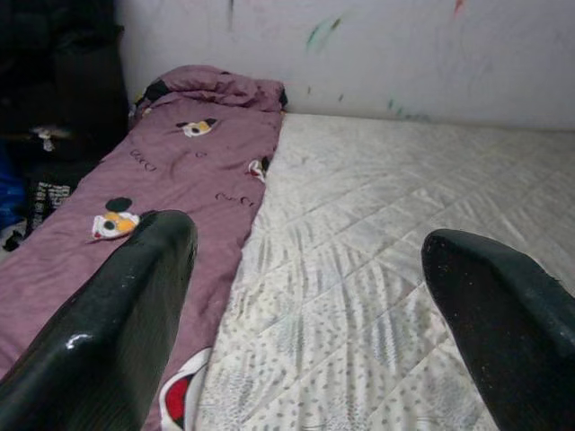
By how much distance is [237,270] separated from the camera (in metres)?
0.669

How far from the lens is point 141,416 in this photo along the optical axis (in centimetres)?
7.2

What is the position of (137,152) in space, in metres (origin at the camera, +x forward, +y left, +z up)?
(0.970, 0.406, 0.164)

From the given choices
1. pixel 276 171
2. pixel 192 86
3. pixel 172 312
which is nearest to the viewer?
pixel 172 312

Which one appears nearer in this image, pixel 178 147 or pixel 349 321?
pixel 349 321

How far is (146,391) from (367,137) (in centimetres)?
121.3

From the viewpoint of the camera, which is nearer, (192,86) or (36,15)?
(36,15)

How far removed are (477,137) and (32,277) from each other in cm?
133.1

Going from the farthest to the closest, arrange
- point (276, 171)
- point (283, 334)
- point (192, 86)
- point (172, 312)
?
point (192, 86) → point (276, 171) → point (283, 334) → point (172, 312)

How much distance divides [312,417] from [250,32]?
46.97 inches

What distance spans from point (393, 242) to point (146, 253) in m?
0.728

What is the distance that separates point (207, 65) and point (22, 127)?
61.4 cm

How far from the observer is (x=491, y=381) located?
73 mm

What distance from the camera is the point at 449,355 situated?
545 mm

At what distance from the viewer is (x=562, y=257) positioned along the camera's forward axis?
74.8 centimetres

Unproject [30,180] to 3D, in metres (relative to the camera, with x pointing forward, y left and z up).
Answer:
(1.083, 0.776, 0.100)

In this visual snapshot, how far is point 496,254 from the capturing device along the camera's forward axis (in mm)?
76

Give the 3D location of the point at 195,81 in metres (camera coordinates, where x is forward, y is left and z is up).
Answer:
(1.260, 0.328, 0.460)

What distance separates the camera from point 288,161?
3.417 feet

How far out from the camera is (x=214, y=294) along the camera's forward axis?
59.0cm

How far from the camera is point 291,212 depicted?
0.834 meters

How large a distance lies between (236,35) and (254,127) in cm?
37.3

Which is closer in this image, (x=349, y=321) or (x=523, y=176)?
(x=349, y=321)
